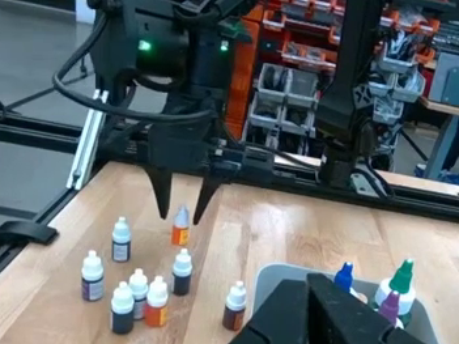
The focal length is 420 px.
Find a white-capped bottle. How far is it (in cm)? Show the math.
Pixel: (122, 236)
Opposite edges: (121, 217), (121, 262)
Size in pixels = 262 - 217 = 45 px
Real size ~ 4.8 cm
Depth = focal length * real size / size in pixels = 420 * 4.8 / 45 = 44.8 cm
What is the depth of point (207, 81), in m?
0.397
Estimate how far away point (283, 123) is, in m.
2.295
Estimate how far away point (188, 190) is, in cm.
62.4
